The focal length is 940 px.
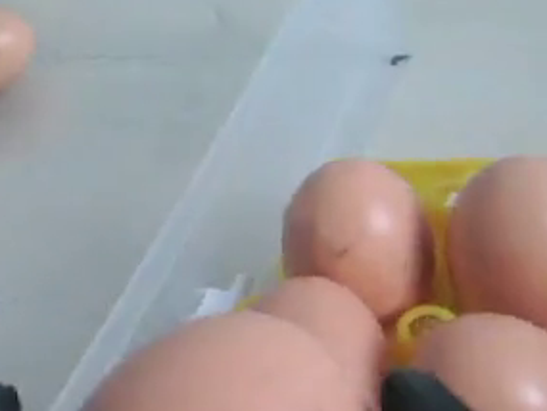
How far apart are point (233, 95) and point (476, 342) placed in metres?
0.22

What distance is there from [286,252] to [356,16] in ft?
0.49

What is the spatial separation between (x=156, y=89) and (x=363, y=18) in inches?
3.96

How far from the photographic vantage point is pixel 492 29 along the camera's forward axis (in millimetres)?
392

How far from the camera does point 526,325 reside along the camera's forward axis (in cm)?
21.3

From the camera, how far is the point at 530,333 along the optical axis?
0.21 metres

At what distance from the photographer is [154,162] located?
393 mm

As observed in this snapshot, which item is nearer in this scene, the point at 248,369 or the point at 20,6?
the point at 248,369

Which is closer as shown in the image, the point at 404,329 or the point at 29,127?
the point at 404,329

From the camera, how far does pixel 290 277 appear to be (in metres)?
0.26

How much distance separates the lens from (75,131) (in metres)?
0.42

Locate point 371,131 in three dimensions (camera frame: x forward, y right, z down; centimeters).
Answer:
(37.1, 3.8, -2.9)

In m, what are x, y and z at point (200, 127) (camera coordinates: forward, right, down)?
(0.399, -0.031, -0.033)

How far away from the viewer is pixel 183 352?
10.9cm

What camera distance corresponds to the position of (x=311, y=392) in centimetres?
10.6

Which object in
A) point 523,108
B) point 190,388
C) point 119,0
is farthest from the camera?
point 119,0

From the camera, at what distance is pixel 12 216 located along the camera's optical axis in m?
0.39

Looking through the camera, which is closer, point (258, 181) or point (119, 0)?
point (258, 181)

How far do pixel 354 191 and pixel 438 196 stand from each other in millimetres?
30

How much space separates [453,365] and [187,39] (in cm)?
25.8

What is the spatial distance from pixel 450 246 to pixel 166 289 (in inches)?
3.16

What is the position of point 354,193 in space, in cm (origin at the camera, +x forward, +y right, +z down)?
(25.2, 2.1, -0.3)

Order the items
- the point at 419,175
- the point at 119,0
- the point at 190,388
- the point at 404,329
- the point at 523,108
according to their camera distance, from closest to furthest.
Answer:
the point at 190,388 → the point at 404,329 → the point at 419,175 → the point at 523,108 → the point at 119,0
